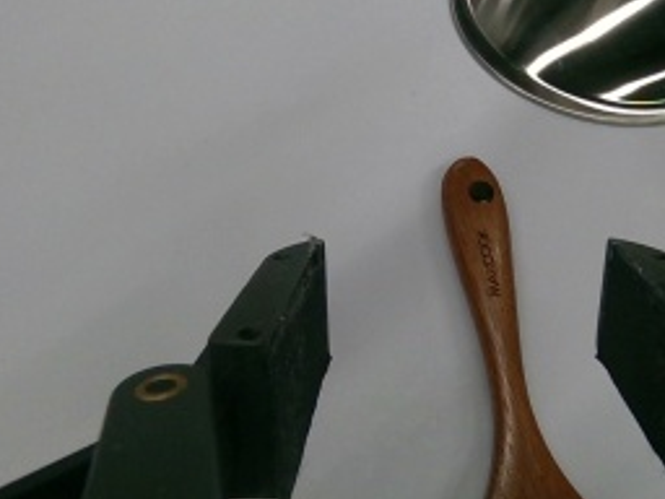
<question>In three-dimensional space, how far apart are the point at (598,456) and the point at (326,131)? Tell me briefly.</question>
<answer>Somewhere around 6 inches.</answer>
<question>Checking: how far is the point at (481,196) from the wooden spoon seen at (497,328)? Tell me briefly.</question>
<answer>Around 2 inches, point to point.</answer>
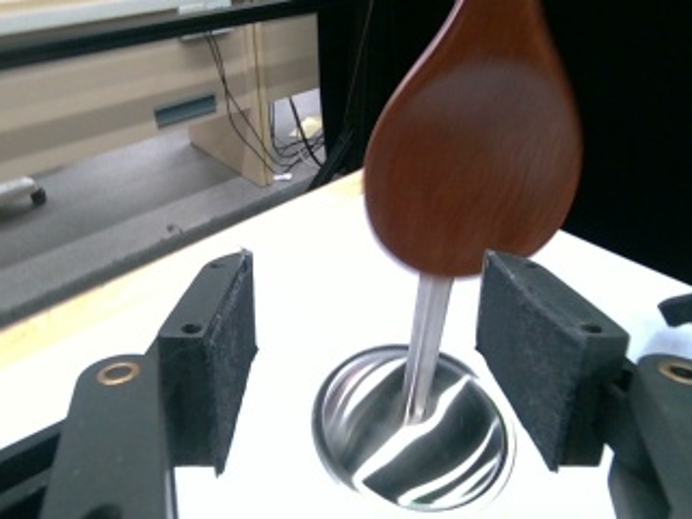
<question>In three-dimensional space, how far apart are the point at (245,494) and the smooth reddish-brown wooden spoon seen at (472,135)? Tell me briefly.</question>
<answer>Somewhere around 10 inches.</answer>
<question>Checking: how far is the point at (180,76) from the point at (258,126)? Tell me briefly.</question>
<answer>Around 15 inches, point to point.</answer>
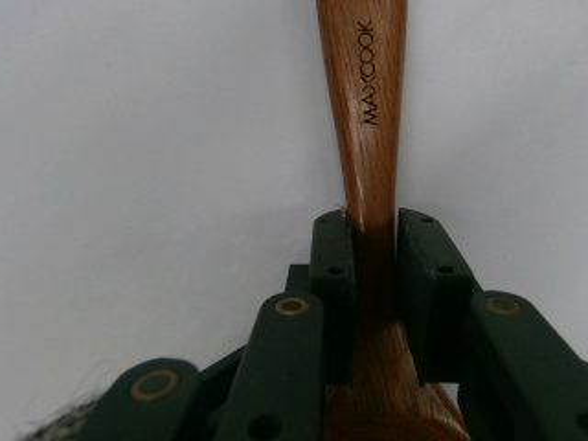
<question>In three-dimensional space, how far apart are the point at (574,120) and the wooden spoon seen at (366,109)? Tell me briefly.</question>
<answer>Somewhere around 3 inches.</answer>
<question>Checking: how far is the point at (381,342) from the point at (471,201)? Tell me briefly.</question>
<answer>Around 2 inches, point to point.</answer>
